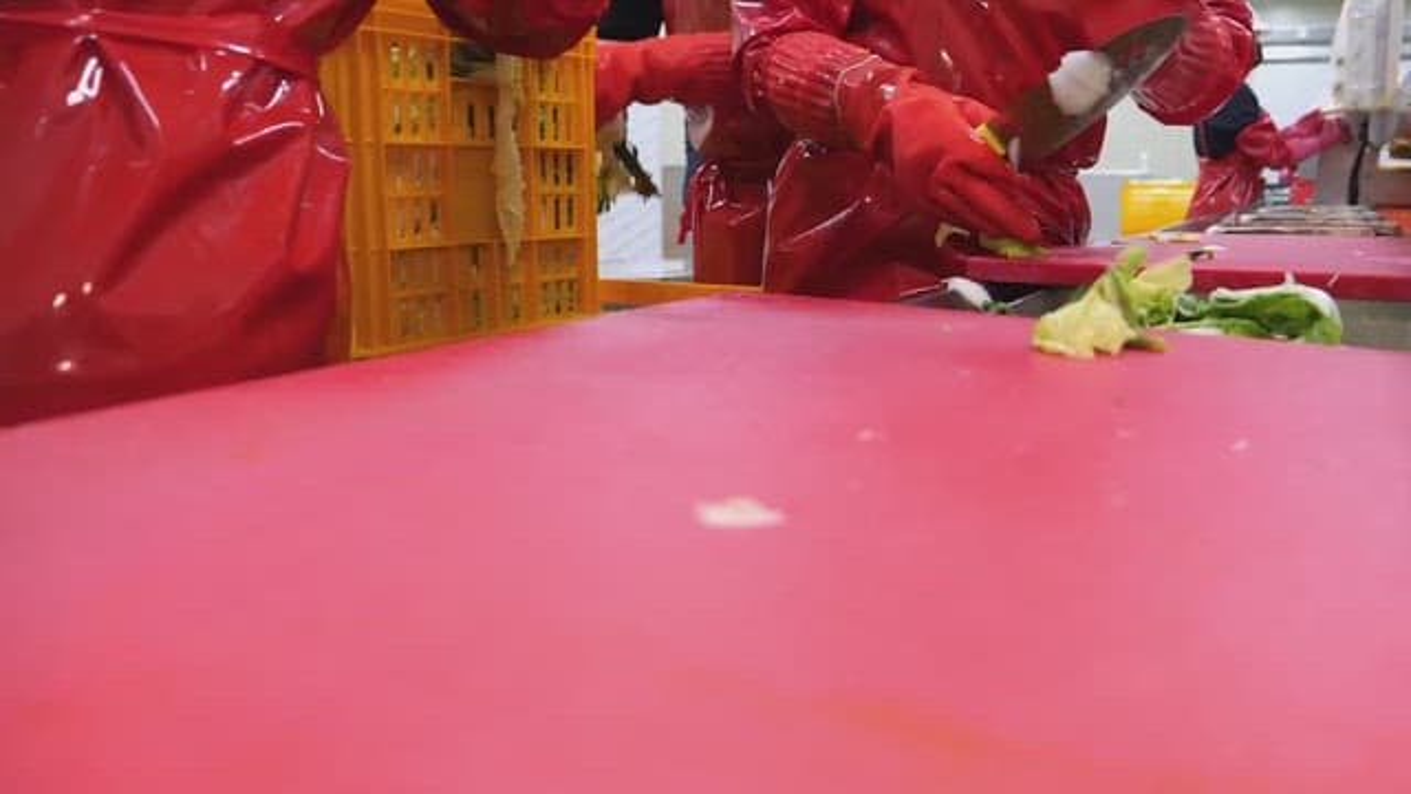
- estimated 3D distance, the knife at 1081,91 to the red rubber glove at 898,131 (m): 0.2
